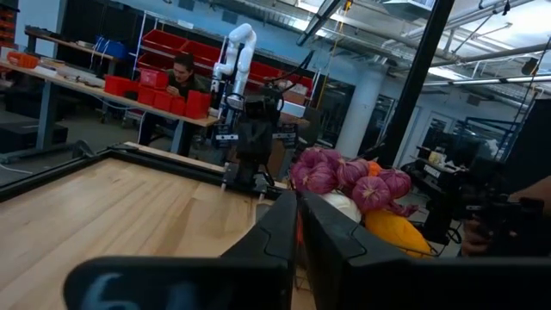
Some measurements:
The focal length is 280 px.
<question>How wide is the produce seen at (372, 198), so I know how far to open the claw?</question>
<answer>Approximately 5.0 centimetres.</answer>
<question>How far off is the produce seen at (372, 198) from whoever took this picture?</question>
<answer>Maybe 37.5 centimetres.</answer>
